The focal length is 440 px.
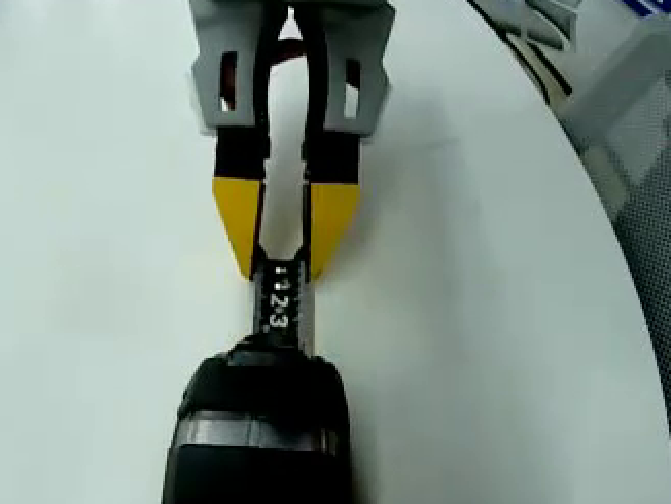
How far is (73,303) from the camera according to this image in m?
0.196

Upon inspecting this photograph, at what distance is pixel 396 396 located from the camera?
0.187m

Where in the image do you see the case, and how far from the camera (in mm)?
[260,480], 80 mm

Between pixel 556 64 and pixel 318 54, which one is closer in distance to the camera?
pixel 318 54

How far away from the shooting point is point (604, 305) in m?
0.237

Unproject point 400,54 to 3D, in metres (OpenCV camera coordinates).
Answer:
(0.067, -0.192, 0.388)

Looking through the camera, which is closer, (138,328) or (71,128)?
(138,328)

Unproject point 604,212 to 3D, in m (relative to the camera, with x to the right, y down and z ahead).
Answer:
(0.207, -0.040, 0.290)

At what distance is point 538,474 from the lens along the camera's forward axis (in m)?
0.171

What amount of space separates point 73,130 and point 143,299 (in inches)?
7.15

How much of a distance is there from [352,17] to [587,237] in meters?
0.210

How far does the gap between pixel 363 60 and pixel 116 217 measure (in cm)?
16.2

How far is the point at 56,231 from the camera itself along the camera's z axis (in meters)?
0.224

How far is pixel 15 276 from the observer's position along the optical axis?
20.2 centimetres

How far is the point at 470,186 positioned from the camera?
0.913ft

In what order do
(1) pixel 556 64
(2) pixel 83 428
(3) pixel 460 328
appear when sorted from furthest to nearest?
1. (1) pixel 556 64
2. (3) pixel 460 328
3. (2) pixel 83 428

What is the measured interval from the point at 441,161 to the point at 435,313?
12.1 centimetres

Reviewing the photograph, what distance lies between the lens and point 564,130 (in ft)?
1.191

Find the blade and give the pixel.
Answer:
[283,299]
